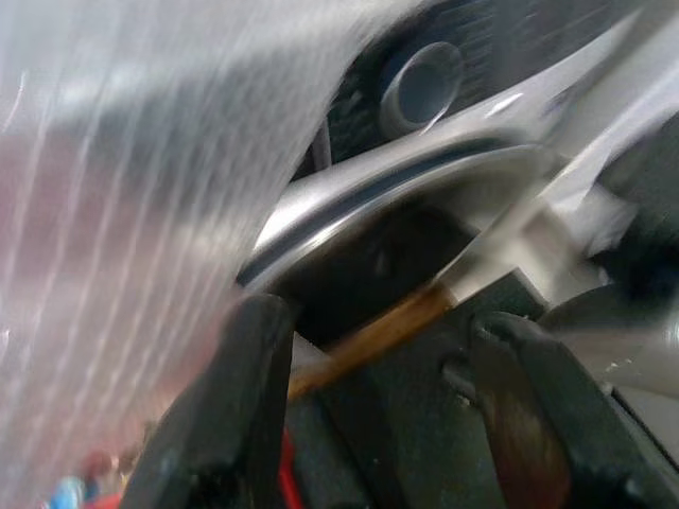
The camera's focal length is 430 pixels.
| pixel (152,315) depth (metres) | 0.146 |
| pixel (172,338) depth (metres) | 0.161 |
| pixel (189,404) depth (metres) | 0.063 |
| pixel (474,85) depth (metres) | 0.275 |
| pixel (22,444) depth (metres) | 0.124 |
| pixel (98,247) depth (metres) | 0.117 |
